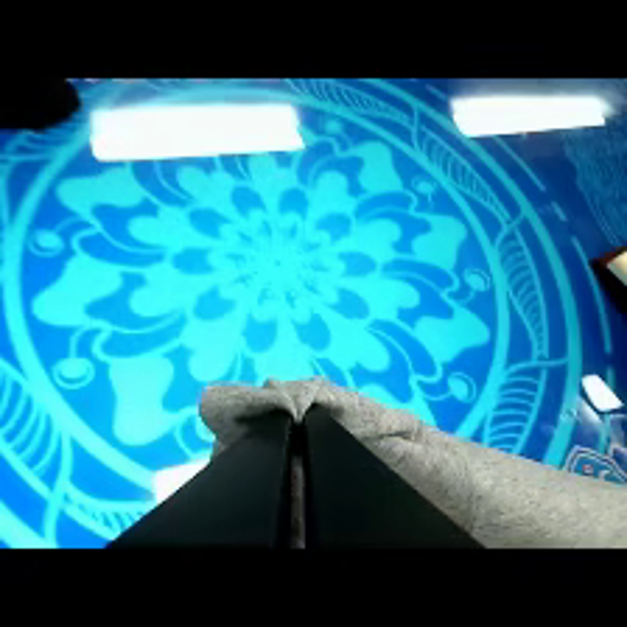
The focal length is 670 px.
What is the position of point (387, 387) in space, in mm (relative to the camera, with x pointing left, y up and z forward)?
(-103, -68, 728)

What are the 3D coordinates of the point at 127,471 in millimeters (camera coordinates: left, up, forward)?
(155, -139, 633)

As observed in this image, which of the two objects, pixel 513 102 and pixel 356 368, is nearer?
pixel 356 368

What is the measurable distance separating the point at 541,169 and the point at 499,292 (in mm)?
246

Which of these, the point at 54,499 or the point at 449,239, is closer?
the point at 54,499

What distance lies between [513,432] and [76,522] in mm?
460

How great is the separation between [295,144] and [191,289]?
10.68 inches

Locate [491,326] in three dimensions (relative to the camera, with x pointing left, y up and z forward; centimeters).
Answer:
(-23.5, -0.2, 79.6)

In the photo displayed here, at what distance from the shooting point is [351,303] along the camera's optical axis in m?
0.768

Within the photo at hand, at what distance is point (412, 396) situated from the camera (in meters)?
0.729

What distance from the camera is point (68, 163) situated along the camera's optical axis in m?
0.785

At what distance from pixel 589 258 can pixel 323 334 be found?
395 millimetres

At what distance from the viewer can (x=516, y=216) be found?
895 mm

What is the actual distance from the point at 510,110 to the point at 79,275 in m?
0.685

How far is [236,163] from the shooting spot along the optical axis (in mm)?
842

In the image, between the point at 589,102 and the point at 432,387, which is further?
the point at 589,102

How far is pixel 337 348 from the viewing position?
73.7 cm

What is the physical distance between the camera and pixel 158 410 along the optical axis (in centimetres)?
66.5

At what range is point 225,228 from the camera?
0.783m

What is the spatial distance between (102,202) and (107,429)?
0.273m

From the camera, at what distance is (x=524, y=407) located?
0.754 meters
